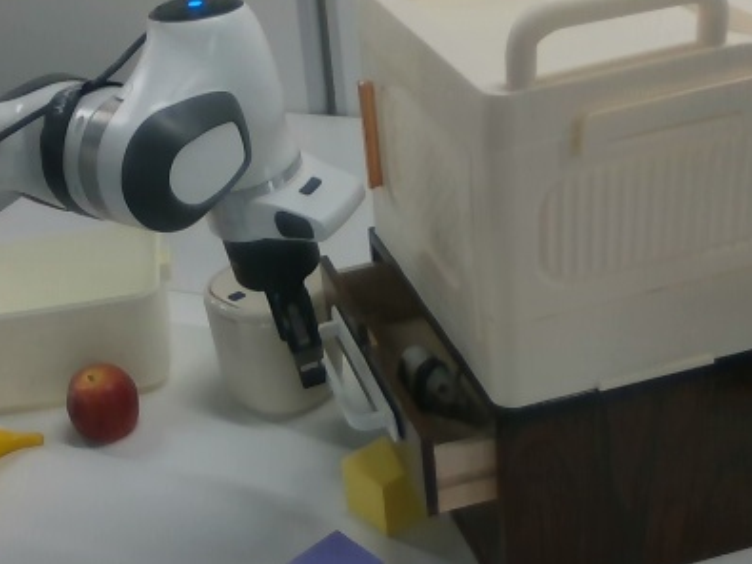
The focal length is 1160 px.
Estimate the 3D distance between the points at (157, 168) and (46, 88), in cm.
13.5
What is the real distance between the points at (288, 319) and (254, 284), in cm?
4.0
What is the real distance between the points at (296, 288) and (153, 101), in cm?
21.5
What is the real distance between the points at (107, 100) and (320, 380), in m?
0.33
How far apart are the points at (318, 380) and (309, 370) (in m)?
0.01
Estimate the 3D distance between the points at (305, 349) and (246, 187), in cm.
15.1
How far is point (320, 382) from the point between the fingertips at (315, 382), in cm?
1.4
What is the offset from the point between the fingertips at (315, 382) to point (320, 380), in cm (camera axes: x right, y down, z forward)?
0.5, -0.2, -1.6
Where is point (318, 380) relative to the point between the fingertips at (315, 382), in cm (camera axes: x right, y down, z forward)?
0.3, -0.2, -1.7
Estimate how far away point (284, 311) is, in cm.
94.1
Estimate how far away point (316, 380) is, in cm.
102.3
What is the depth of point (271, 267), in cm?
91.9
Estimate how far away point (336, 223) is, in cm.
86.4
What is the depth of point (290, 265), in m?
0.92
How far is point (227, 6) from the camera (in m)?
0.80
